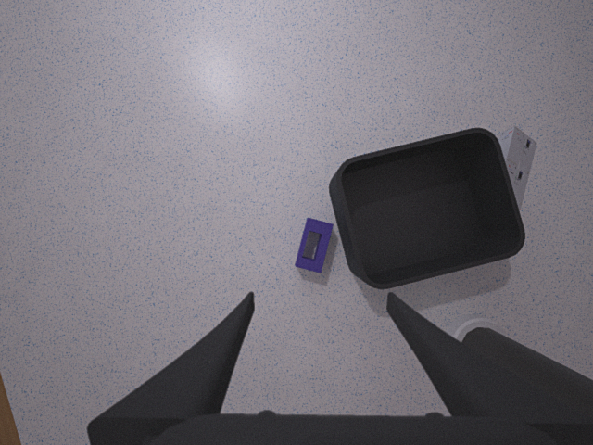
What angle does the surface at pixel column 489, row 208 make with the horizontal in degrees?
90°.
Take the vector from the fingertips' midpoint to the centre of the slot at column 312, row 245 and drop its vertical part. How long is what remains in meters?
0.021 meters.
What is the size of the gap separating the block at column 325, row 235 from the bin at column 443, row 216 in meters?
0.010 meters.
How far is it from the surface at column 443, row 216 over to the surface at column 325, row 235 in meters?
0.194 meters.
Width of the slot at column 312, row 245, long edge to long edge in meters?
0.020 meters.
